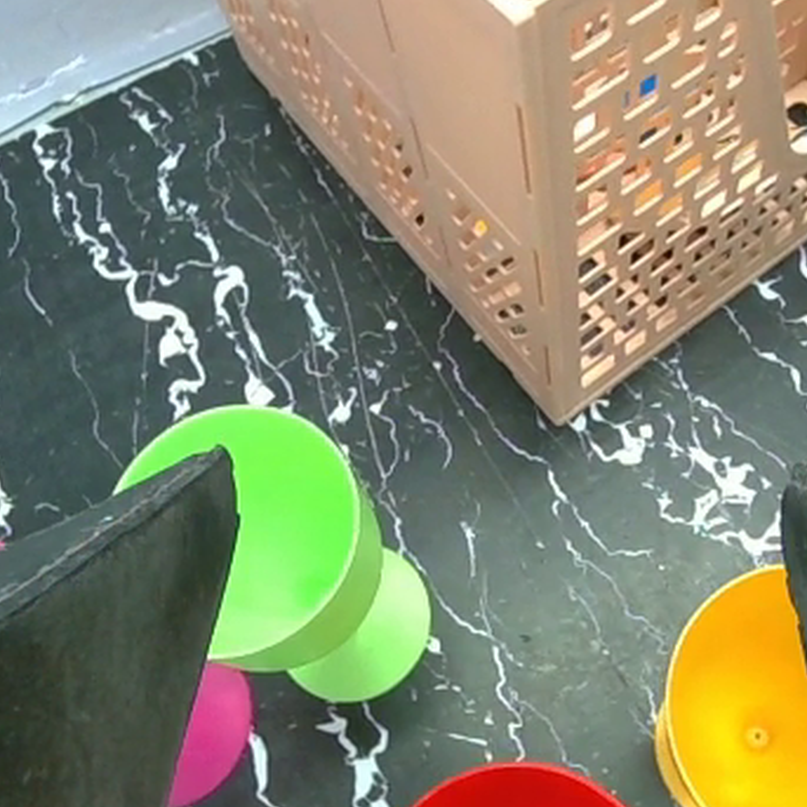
gripper advance to level with the peach lattice basket at x=603, y=74 (centimetres): 16.7
left or right the peach lattice basket at x=603, y=74: right
